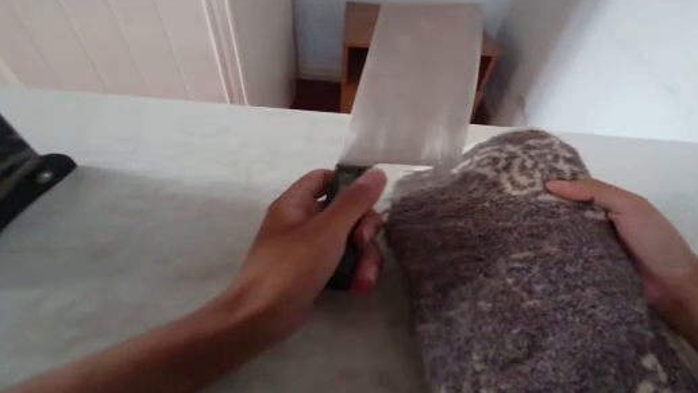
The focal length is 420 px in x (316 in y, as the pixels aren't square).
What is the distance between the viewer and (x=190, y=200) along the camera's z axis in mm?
369

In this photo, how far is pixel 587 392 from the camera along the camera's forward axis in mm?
215

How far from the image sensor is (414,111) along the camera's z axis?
28.2 centimetres

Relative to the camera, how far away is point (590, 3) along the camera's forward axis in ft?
2.500

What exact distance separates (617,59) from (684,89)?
187 millimetres

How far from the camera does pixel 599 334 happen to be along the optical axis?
22.4 centimetres

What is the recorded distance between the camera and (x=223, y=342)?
24.9 cm

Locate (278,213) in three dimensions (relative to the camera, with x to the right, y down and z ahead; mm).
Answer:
(-39, 11, 271)

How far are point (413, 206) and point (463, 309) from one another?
0.293 feet

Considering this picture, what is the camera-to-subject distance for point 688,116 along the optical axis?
0.565 m

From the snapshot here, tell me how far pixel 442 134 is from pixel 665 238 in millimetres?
164

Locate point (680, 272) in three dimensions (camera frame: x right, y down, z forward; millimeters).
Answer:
(201, 64, 245)

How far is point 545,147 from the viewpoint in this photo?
11.59 inches

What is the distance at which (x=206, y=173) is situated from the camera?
388 mm

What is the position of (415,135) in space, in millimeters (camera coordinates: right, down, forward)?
(43, -53, 277)

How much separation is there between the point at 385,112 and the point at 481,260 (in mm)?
141
